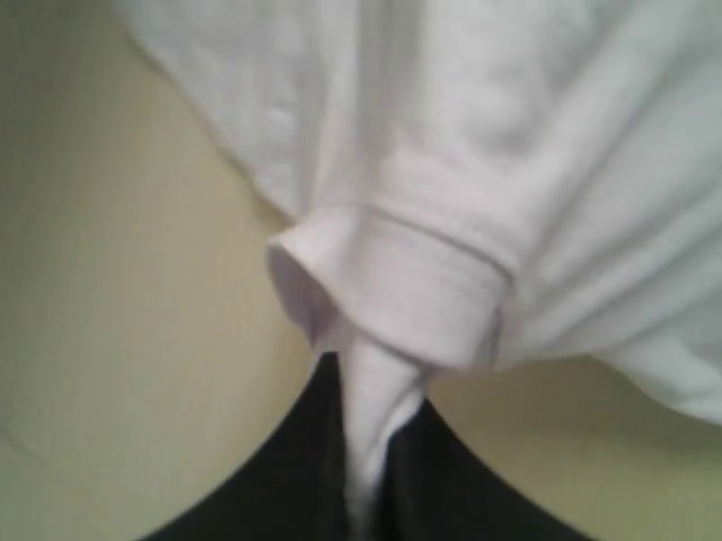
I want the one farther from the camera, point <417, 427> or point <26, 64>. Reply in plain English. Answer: The farther one is point <26, 64>.
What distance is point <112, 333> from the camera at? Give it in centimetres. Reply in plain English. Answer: Estimated at 39.2 cm.
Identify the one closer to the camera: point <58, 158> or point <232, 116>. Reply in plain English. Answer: I'd say point <232, 116>.
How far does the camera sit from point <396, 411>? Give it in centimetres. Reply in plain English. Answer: Close to 9.0 cm.
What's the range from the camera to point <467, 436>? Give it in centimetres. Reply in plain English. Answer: 29.0 cm.
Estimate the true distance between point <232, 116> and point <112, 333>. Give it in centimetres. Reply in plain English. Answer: Around 18.9 cm, point to point.
